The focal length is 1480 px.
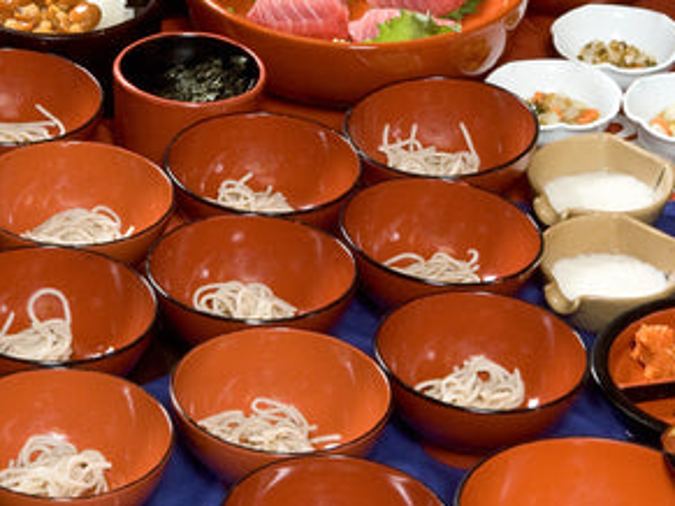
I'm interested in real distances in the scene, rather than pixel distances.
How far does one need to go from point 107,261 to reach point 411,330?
0.39 m

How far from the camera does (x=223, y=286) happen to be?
1943 mm

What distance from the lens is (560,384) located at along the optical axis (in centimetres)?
182

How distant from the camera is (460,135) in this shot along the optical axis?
7.51 ft

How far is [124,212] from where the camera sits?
210cm

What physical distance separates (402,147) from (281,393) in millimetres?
601

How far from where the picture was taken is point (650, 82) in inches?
94.5

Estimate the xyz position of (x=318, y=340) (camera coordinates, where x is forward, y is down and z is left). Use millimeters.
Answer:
(1779, 105, 22)

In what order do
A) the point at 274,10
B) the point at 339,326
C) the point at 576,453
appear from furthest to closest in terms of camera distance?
the point at 274,10 > the point at 339,326 > the point at 576,453

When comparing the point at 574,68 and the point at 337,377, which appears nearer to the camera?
the point at 337,377

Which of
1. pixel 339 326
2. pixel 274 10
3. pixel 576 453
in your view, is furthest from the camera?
pixel 274 10

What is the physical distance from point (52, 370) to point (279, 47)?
780 mm

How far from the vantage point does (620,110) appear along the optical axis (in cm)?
239

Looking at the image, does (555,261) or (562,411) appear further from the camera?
(555,261)

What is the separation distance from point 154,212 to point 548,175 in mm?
594

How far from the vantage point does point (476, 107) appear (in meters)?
2.29

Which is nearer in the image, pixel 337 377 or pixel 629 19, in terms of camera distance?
pixel 337 377

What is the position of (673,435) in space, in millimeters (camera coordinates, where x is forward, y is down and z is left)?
(1585, 195, -359)

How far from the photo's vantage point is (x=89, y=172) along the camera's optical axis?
210 cm

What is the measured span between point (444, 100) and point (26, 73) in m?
0.64

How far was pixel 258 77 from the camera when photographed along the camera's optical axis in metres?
2.23

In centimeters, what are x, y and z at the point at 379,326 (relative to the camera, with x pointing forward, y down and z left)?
(184, 9, -5)

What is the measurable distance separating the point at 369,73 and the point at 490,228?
36 centimetres
